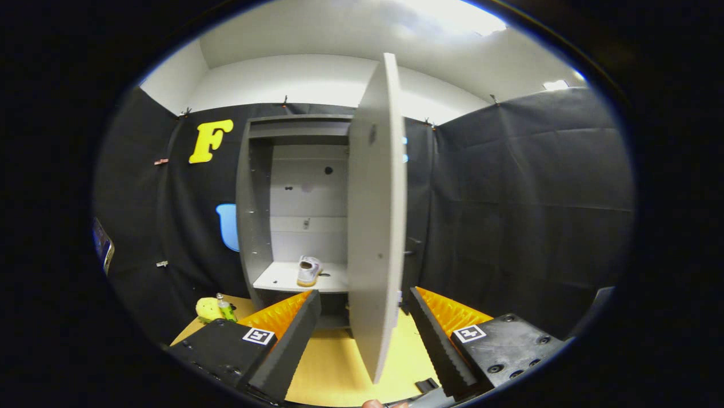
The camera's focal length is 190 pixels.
Based on this photo, what's the distance between the light-coloured shoe at (309, 270) and the small green bottle at (226, 308)? Measure in cm. Digits only.
=> 45.6
How far back from the lens is the grey shoe cabinet at (256, 215)? Measure in cm. Digits only.
=> 60.6
Need depth of the small green bottle at (226, 308) from the camera. Measure in cm. Digits only.
=> 50.0
camera to the light-coloured shoe at (309, 270) distance pls
Measure in cm. Digits only.
=> 59.1
Next: the surface at (419, 202) or the surface at (268, 332), which is closer to the camera?
=> surface at (268, 332)
How far off is the grey shoe cabinet at (256, 215) from the surface at (464, 230)? Measure in cm. Digits only.
=> 93.3
What's farther from the viewpoint: the surface at (246, 114) or the surface at (227, 310)?
=> surface at (246, 114)
Estimate the camera's range to the surface at (464, 230). Measure in cm. Digits only.
=> 83.1
